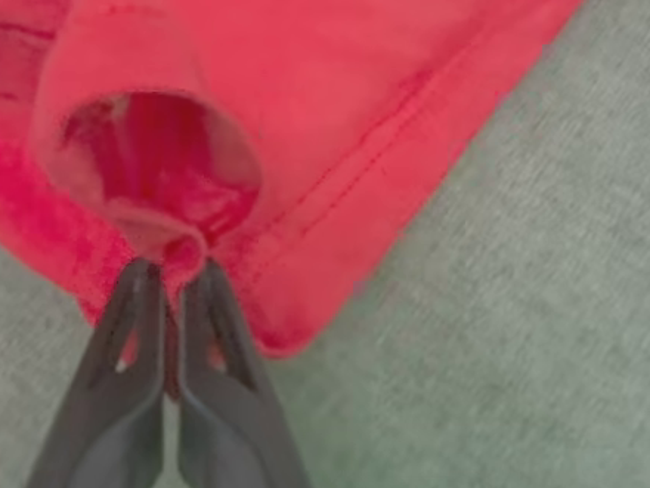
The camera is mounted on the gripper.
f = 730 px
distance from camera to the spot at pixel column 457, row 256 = 151 mm
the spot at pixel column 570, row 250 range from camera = 156 mm
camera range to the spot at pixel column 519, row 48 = 173 mm
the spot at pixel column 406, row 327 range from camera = 143 mm
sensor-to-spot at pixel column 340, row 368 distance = 138 mm
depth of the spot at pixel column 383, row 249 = 147 mm
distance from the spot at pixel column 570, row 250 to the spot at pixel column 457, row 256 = 22 mm
